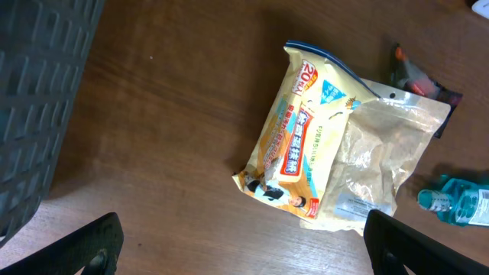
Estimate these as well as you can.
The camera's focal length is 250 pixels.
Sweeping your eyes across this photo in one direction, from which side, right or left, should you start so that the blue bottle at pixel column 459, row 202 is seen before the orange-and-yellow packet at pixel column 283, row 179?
right
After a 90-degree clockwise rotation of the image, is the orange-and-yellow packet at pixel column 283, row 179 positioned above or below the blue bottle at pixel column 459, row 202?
above
